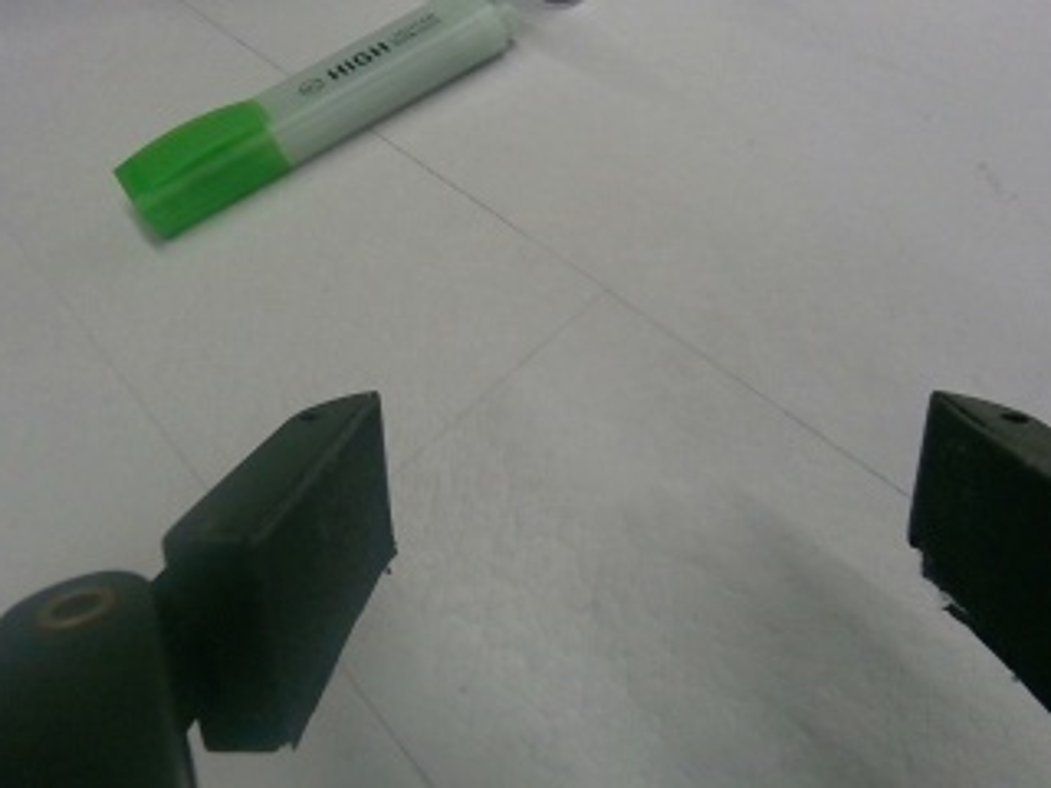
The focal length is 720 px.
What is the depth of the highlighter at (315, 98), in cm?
20.2
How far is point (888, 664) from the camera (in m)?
0.118
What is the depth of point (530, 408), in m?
0.150
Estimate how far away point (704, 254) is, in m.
0.167
